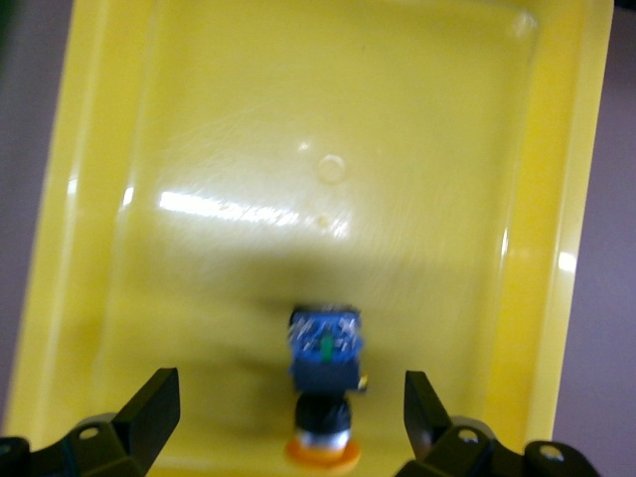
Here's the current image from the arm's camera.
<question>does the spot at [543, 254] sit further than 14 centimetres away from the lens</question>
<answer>Yes</answer>
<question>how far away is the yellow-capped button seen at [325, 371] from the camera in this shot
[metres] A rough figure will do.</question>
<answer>0.19 metres</answer>
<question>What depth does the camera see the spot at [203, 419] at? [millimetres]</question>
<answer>207 millimetres</answer>
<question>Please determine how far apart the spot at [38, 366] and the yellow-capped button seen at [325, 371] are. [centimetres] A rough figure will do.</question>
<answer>13 centimetres</answer>
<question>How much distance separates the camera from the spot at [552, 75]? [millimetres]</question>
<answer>218 millimetres</answer>
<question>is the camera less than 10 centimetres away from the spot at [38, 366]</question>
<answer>No</answer>
